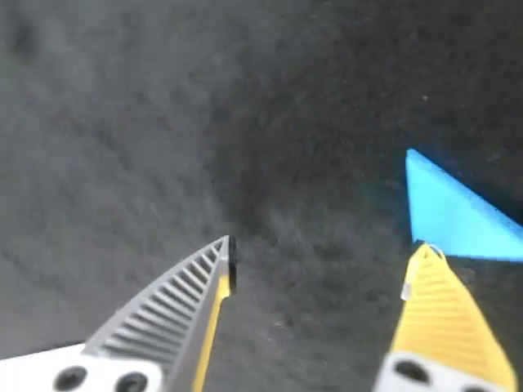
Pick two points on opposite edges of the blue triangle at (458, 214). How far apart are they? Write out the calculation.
Physical size ≈ 1.9 cm
Opposite edges: (435, 246), (474, 193)
Apparent size = sqrt((474 - 435)^2 + (246 - 193)^2) = 66 px
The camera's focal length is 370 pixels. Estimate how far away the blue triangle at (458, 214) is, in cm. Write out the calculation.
Distance from the camera = focal length * physical size / apparent size = 370 * 1.9 / 66 = 10.7 cm
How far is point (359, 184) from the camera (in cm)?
11.3
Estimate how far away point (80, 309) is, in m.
0.146
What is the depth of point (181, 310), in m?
0.093
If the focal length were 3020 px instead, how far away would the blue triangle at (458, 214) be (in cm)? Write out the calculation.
Distance from the camera = focal length * physical size / apparent size = 3020 * 1.9 / 66 = 86.9 cm
